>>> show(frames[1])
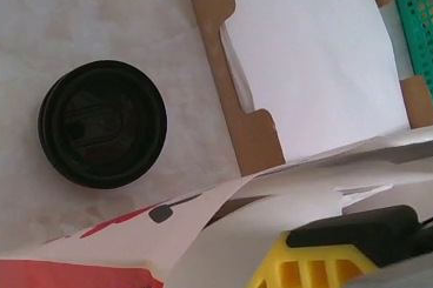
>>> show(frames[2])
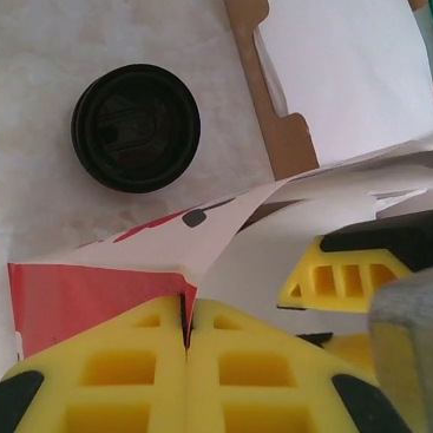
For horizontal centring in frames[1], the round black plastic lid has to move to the right.
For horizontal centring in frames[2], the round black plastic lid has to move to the right.
